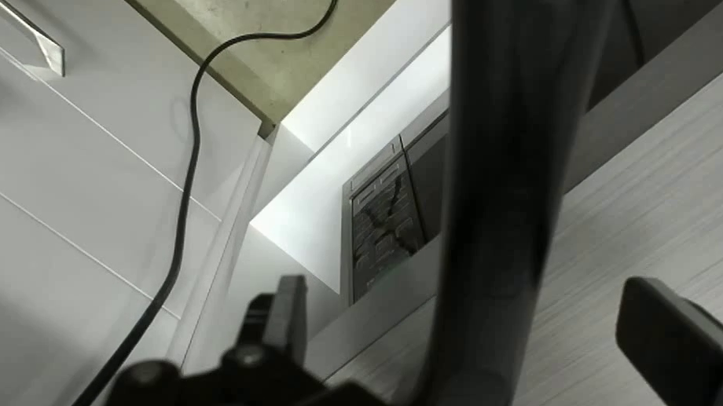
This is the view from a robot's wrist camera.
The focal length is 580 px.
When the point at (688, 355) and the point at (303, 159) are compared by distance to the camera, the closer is the point at (688, 355).
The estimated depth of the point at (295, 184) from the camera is 68.1 cm.
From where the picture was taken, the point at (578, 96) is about 11.0 cm away.
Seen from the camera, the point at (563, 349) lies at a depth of 24.3 cm.
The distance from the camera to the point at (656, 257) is 22.3 cm.
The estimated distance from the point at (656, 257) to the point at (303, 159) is 81.8 cm.
